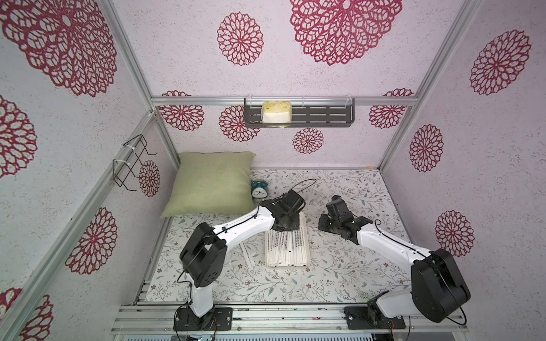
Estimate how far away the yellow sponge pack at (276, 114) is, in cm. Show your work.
Endpoints: (276, 100), (276, 127)
True span: about 11.4 cm
Span in the image = 127 - 100 = 27 px
Focal length: about 210 px
Depth = focal length * true span / span in the image = 210 * 11.4 / 27 = 88.7 cm
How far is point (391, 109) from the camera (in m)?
1.016
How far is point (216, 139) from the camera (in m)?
1.132
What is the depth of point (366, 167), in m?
1.273
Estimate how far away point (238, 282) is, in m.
0.836
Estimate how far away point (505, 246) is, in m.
0.620
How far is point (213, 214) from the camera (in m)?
1.042
